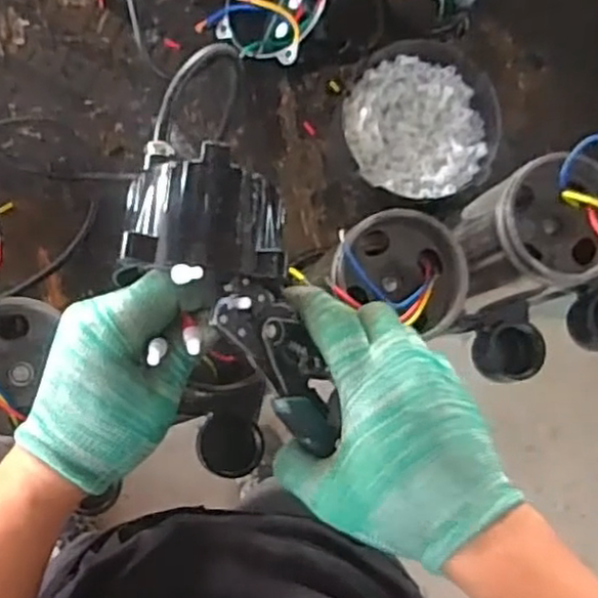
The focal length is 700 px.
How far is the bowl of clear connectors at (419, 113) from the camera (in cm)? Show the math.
Opposite edges: (419, 41), (419, 205)
True size: about 15.1 cm
Apparent size = 205 - 41 = 164 px
Distance = focal length * true size / apparent size = 700 * 15.1 / 164 = 64.5 cm
